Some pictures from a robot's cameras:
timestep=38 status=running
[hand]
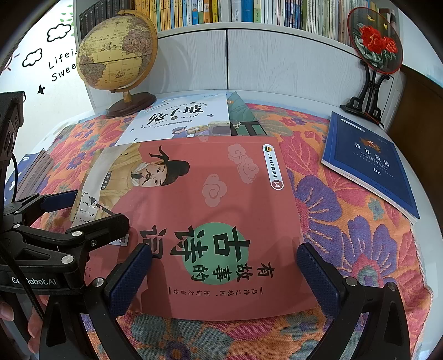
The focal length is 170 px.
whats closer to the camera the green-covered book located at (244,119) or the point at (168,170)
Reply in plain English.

In this photo, of the green-covered book located at (244,119) and the point at (168,170), the one closer to the camera is the point at (168,170).

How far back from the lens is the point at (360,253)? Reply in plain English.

Seen from the camera, the point at (360,253) lies at a depth of 10.5 centimeters.

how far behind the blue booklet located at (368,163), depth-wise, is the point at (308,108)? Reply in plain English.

The offset in depth of the point at (308,108) relative to the blue booklet located at (368,163) is 13.8 centimeters.

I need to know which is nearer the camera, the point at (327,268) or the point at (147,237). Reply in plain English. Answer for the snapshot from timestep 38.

Of the two, the point at (327,268) and the point at (147,237), the one nearest the camera is the point at (327,268).

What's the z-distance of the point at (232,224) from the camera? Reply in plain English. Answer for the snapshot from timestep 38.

Measured from the camera, the point at (232,224) is 12.5 centimeters away.

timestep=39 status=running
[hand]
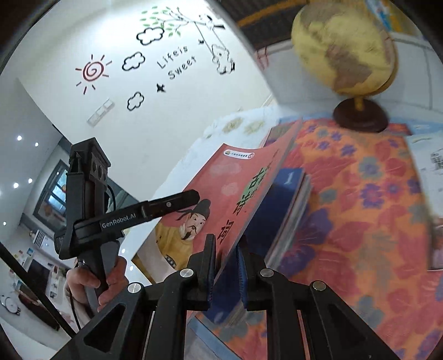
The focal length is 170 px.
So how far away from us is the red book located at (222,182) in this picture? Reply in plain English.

Along the camera's viewing axis, the red book located at (222,182) is 20.7 centimeters out.

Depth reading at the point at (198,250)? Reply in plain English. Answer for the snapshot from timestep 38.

The camera sees the point at (198,250) at a depth of 11.4 centimeters.

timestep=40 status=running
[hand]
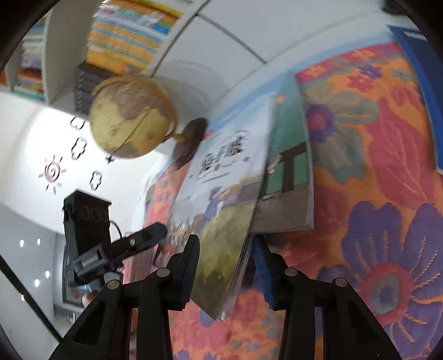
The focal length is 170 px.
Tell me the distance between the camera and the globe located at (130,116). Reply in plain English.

Relative to the camera, the globe located at (130,116) sits at a depth of 24.1 centimeters.

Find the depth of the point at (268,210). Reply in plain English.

As far as I can tell, the point at (268,210) is 11.9 centimeters from the camera.

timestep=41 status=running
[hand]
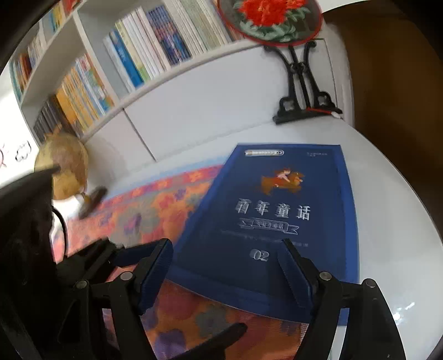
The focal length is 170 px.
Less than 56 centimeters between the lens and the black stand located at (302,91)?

yes

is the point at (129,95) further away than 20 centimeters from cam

yes

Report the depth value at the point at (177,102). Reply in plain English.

Along the camera's viewing axis, the point at (177,102) is 32.2 centimeters out.

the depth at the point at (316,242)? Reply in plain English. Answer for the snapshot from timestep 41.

The estimated depth of the point at (316,242) from the camera is 11.6 centimeters.

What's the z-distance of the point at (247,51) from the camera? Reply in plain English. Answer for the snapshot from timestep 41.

Seen from the camera, the point at (247,51) lies at a depth of 23.9 centimeters.

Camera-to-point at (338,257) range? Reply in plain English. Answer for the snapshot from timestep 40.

The point at (338,257) appears at a camera distance of 8.7 centimeters.

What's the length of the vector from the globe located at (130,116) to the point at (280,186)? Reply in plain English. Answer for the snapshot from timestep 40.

As the crow flies, the globe located at (130,116) to the point at (280,186) is 27.0 centimeters.

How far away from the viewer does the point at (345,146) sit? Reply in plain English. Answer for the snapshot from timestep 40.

The distance from the camera to the point at (345,146) comes out to 10.2 centimeters.

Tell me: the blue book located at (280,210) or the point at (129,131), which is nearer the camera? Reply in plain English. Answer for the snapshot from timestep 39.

Of the two, the blue book located at (280,210) and the point at (129,131), the one nearest the camera is the blue book located at (280,210).

